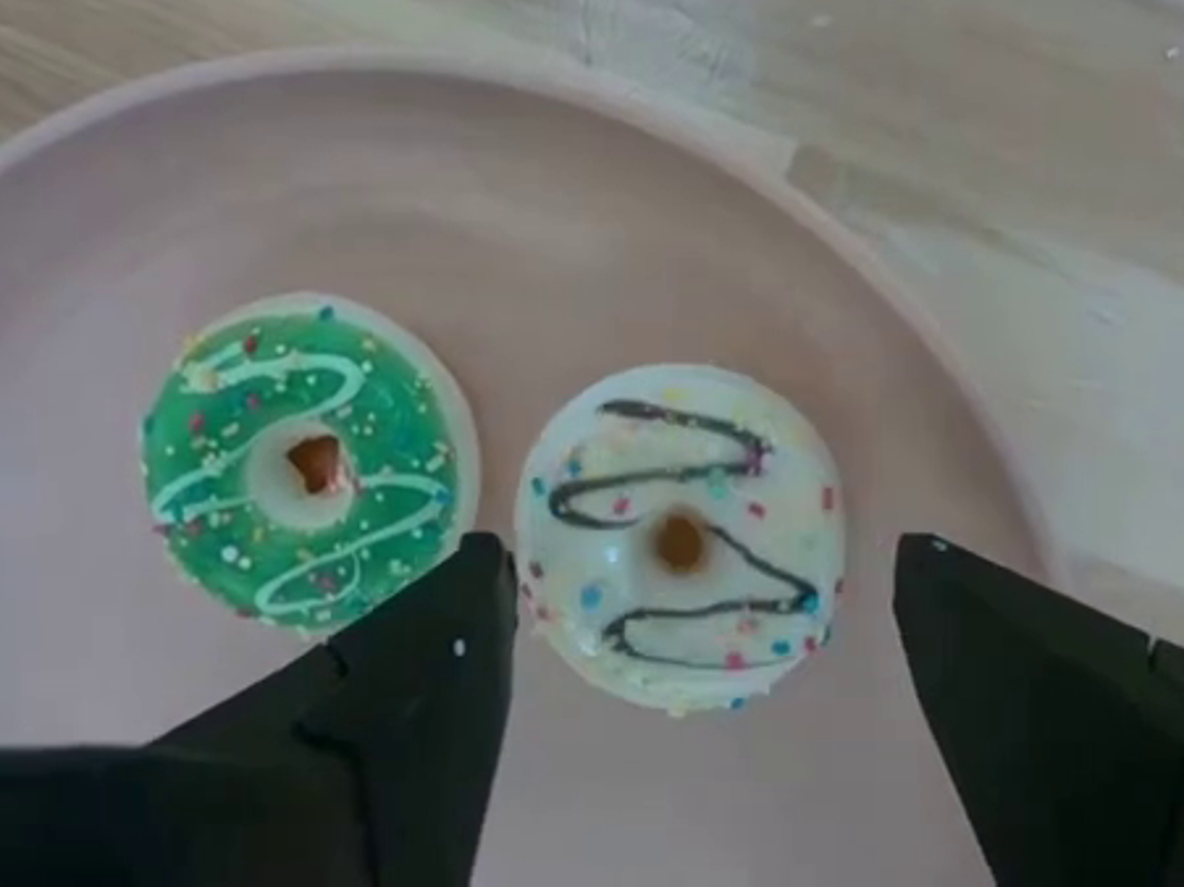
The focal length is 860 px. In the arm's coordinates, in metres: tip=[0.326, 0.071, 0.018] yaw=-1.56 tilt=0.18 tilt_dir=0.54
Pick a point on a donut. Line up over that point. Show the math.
Donut: pixel (681, 528)
Where the gripper would land: (709, 547)
Offset right in the image ≈ -0.004 m
Offset up in the image ≈ 0.002 m
Image right, in the arm's axes = (cos(yaw), sin(yaw)) = (cos(-1.56), sin(-1.56)) = (0.011, -1.000)
Image up, in the arm's axes = (-sin(yaw), cos(yaw)) = (1.000, 0.011)
Move = offset right * image right + offset up * image up = -0.004 * (0.011, -1.000) + 0.002 * (1.000, 0.011) = (0.002, 0.004) m
New position = tip + move = (0.326, 0.071) + (0.002, 0.004) = (0.328, 0.075) m
Distance to move = sqrt(0.002^2 + 0.004^2) = 0.004 m
Lined up already (within 0.02 m)? 0.004 < 0.02, so yes
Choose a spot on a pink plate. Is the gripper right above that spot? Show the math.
Pink plate: pixel (481, 200)
Where the gripper would land: (709, 547)
Offset right in the image ≈ -0.034 m
Offset up in the image ≈ 0.046 m
Image right, in the arm's axes = (cos(yaw), sin(yaw)) = (cos(-1.56), sin(-1.56)) = (0.011, -1.000)
Image up, in the arm's axes = (-sin(yaw), cos(yaw)) = (1.000, 0.011)
Move = offset right * image right + offset up * image up = -0.034 * (0.011, -1.000) + 0.046 * (1.000, 0.011) = (0.046, 0.035) m
New position = tip + move = (0.326, 0.071) + (0.046, 0.035) = (0.372, 0.106) m
Distance to move = sqrt(0.046^2 + 0.035^2) = 0.058 m
Lined up (within 0.02 m)? 0.058 >= 0.02, so no
